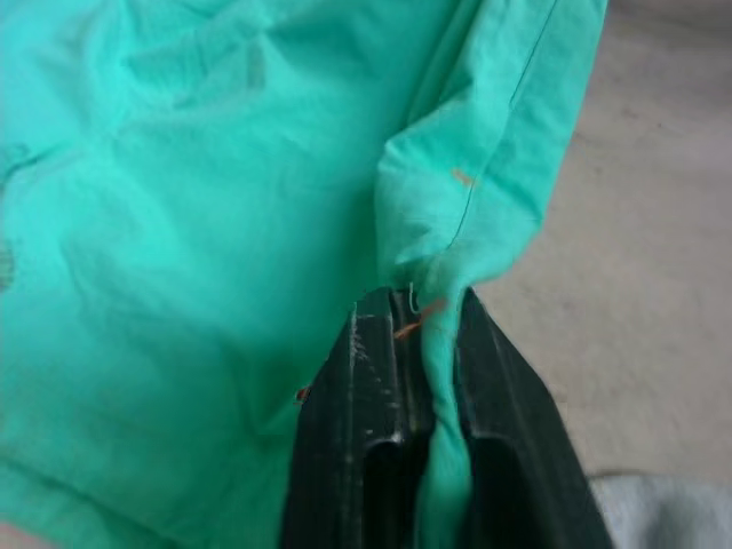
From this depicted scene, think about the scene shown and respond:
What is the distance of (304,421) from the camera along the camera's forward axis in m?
0.061

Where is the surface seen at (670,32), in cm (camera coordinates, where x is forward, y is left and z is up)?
(30.1, -20.5, 16.3)

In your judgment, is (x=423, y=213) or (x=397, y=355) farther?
(x=423, y=213)

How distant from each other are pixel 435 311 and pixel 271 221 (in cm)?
10.3

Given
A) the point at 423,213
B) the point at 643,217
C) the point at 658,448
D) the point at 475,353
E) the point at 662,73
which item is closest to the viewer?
the point at 475,353

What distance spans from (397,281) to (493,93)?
0.236 ft

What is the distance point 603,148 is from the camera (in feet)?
0.780

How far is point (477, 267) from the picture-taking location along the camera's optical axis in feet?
0.294

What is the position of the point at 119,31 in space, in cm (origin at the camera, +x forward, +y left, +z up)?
(22.5, 12.5, 12.2)

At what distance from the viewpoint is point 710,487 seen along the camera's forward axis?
14.5cm

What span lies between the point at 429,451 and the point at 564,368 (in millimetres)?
129

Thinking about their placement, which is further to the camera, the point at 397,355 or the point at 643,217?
the point at 643,217

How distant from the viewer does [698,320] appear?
18.0cm

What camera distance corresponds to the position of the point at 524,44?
0.136m

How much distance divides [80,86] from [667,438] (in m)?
0.284

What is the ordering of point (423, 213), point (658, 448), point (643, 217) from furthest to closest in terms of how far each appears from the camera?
point (643, 217)
point (658, 448)
point (423, 213)

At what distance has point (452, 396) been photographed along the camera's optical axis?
63 millimetres

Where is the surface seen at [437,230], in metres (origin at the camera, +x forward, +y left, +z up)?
(0.098, -0.015, 0.009)

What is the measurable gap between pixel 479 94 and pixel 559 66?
34 millimetres

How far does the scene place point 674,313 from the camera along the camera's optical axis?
0.598 feet

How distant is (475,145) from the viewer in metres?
0.124

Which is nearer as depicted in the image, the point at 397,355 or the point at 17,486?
the point at 397,355

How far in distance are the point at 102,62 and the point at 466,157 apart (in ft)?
0.633
